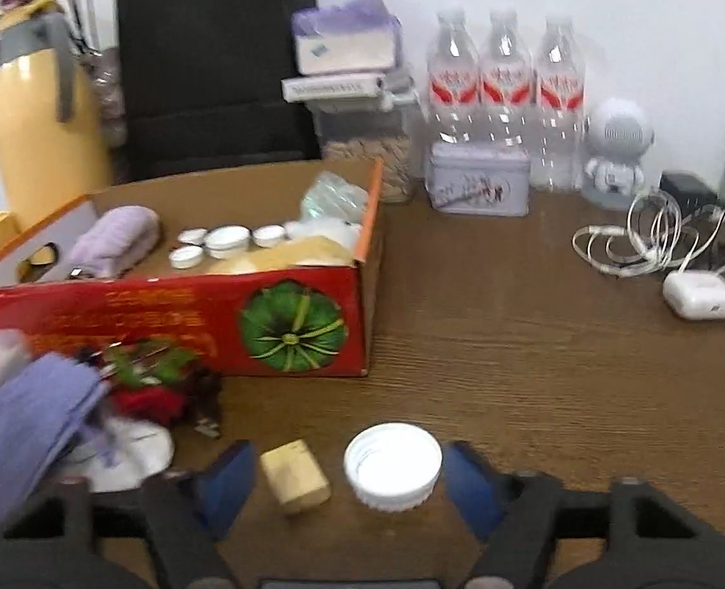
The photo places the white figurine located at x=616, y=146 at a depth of 46.5 centimetres.
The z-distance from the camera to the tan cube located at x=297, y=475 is 18.6 centimetres.
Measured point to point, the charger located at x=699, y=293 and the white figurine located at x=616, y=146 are 25.3 centimetres apart.
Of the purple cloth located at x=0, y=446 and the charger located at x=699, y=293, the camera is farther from the charger.
